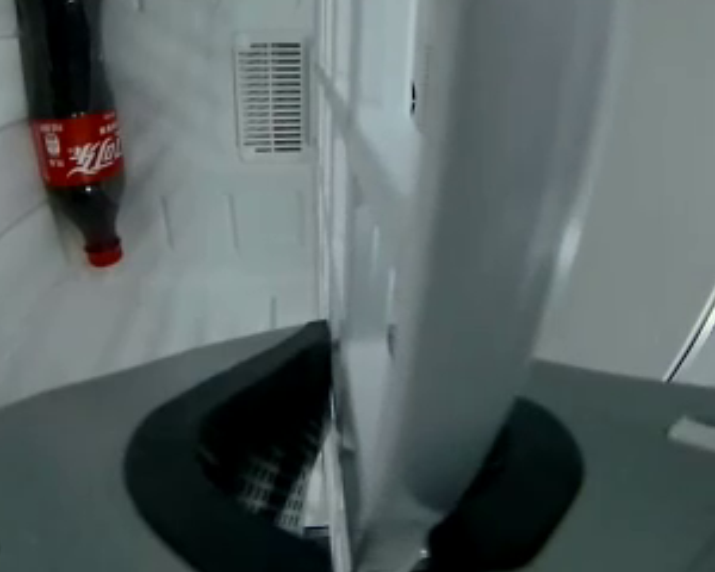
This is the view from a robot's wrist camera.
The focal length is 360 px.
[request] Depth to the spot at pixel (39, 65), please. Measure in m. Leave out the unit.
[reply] 0.151
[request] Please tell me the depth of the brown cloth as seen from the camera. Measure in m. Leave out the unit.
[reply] No brown cloth in this image
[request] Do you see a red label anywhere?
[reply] Yep
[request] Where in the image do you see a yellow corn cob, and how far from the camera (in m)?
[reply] Can't see any yellow corn cob
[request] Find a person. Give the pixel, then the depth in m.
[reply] Not in this picture
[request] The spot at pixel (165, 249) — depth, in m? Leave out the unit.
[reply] 0.311
